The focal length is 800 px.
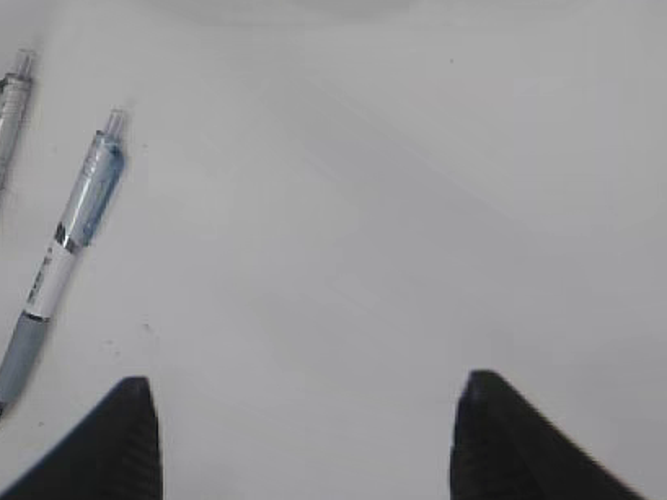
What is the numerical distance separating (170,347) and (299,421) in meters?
0.07

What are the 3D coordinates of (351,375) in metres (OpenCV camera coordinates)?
(0.008, 0.055, 0.355)

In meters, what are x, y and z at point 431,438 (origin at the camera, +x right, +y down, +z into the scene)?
(0.043, 0.083, 0.357)

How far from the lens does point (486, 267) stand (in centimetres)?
35.2

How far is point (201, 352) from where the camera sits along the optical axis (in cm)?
35.4

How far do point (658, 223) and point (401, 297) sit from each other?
0.375 ft

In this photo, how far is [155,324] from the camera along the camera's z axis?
353 millimetres

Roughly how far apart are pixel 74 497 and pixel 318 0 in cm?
29.3

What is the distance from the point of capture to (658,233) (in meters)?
0.35

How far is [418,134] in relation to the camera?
34.8cm

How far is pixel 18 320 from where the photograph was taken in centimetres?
34.5

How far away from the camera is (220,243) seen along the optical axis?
35.1cm

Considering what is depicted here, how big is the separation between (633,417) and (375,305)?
122 mm

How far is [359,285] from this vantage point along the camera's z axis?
352 mm

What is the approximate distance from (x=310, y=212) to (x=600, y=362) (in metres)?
0.14

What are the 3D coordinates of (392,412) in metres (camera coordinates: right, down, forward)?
(0.026, 0.072, 0.356)

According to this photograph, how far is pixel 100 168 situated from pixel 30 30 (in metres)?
0.07

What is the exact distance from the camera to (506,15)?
0.34 m
